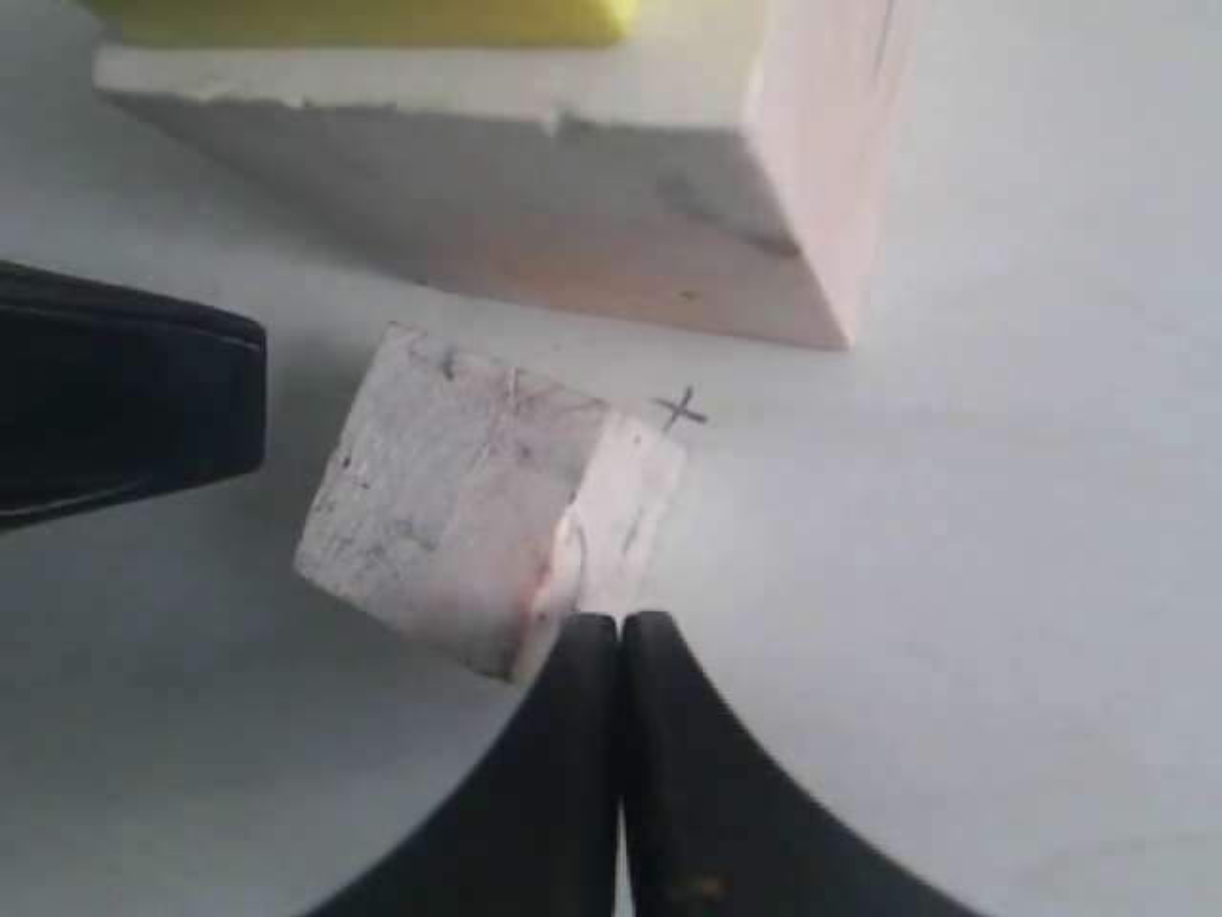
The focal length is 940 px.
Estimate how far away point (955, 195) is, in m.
0.150
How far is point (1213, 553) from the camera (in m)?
0.130
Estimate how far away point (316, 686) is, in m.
0.179
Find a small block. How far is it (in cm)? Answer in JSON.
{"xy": [489, 505], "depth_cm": 12.6}
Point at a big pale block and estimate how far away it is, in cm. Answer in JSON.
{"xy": [684, 176], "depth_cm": 9.2}
